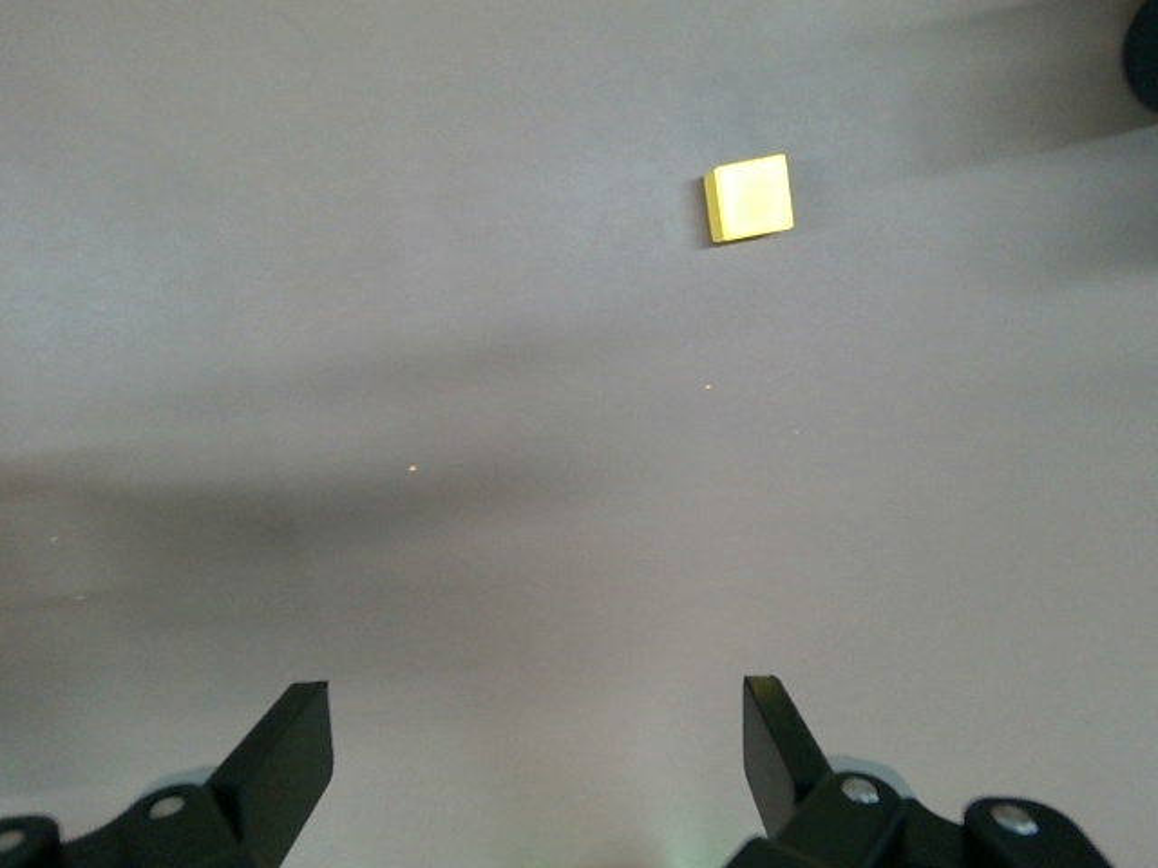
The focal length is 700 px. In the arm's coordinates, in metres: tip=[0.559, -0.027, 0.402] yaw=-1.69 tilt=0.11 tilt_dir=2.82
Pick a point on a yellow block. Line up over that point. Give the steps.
Yellow block: pixel (749, 198)
Where the gripper would land: (575, 397)
Offset right in the image ~ 0.122 m
Offset up in the image ~ 0.145 m
Image right, in the arm's axes = (cos(yaw), sin(yaw)) = (cos(-1.69), sin(-1.69)) = (-0.119, -0.993)
Image up, in the arm's axes = (-sin(yaw), cos(yaw)) = (0.993, -0.119)
Move = offset right * image right + offset up * image up = 0.122 * (-0.119, -0.993) + 0.145 * (0.993, -0.119) = (0.129, -0.138) m
Goal = tip + move = (0.559, -0.027) + (0.129, -0.138) = (0.688, -0.165) m
Length of the move = sqrt(0.129**2 + (-0.138)**2) = 0.189 m
Lined up already (within 0.02 m)? 0.189 >= 0.02, so no
